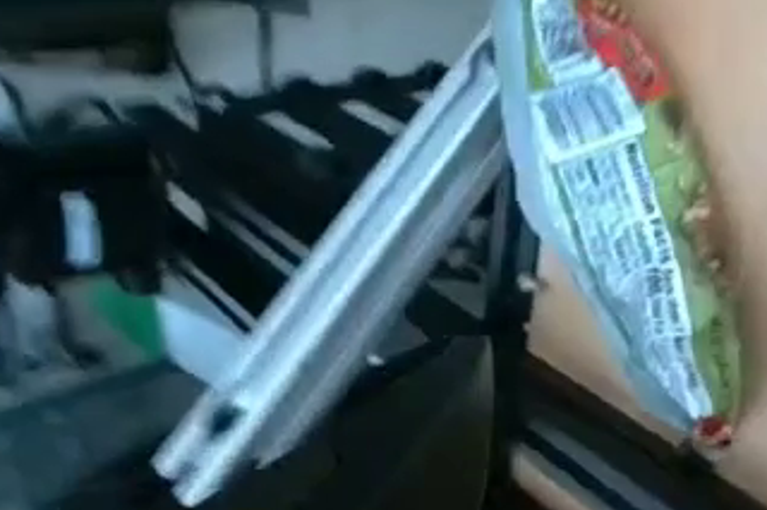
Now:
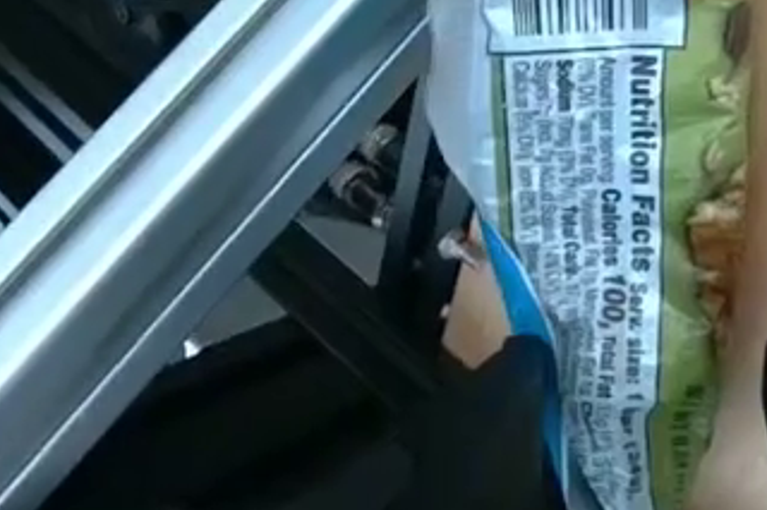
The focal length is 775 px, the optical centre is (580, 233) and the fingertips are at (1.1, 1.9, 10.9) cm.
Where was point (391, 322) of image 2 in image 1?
[495, 336]
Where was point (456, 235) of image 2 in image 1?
[529, 276]
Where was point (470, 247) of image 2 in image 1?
[538, 281]
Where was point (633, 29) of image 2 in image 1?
[618, 131]
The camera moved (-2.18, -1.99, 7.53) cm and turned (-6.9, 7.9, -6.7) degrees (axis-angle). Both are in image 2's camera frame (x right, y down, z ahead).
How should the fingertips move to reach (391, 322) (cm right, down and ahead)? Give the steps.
Same point in image 1: (495, 336)
Lens distortion: small
Corrected for the turn = (495, 336) rotated by (6.9, -7.9, 6.7) degrees = (379, 226)
Parallax in y = 226 - 322 = -96 px
Pixels from centre = 226 - 233 = -7 px
Depth = (focal length × move down - pixels from centre × move ahead) / parallax = (775 × (-1.99) - (-7) × 7.53) / (-96) = (-1542.25 - (-52.71)) / (-96) = -1489.54 / (-96) = 15.5 cm
Right of the camera = (x - centre x) × depth / focal length = (391 - 580) × 15.5 / 775 = -3.8 cm
Down from the camera = (y - centre y) × depth / focal length = (322 - 233) × 15.5 / 775 = 1.8 cm
Offset = (right, down, depth) - fingertips = (-3.8, 1.8, 15.5) - (1.1, 1.9, 10.9) = (-4.9, -0.1, 4.6) cm
Would closing now pinch that exact spot? no
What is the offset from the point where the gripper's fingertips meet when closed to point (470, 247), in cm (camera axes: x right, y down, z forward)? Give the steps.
Same point in image 1: (538, 281)
Lens distortion: small
Corrected for the turn = (538, 281) rotated by (6.9, -7.9, 6.7) degrees = (429, 176)
Parallax in y = 176 - 247 = -71 px
Pixels from centre = 176 - 233 = -57 px
Depth = (focal length × move down - pixels from centre × move ahead) / parallax = (775 × (-1.99) - (-57) × 7.53) / (-71) = (-1542.25 - (-429.21)) / (-71) = -1113.04 / (-71) = 15.7 cm
Right of the camera = (x - centre x) × depth / focal length = (470 - 580) × 15.7 / 775 = -2.2 cm
Down from the camera = (y - centre y) × depth / focal length = (247 - 233) × 15.7 / 775 = 0.3 cm
Offset = (right, down, depth) - fingertips = (-2.2, 0.3, 15.7) - (1.1, 1.9, 10.9) = (-3.3, -1.6, 4.8) cm
Would closing now pinch that exact spot? no
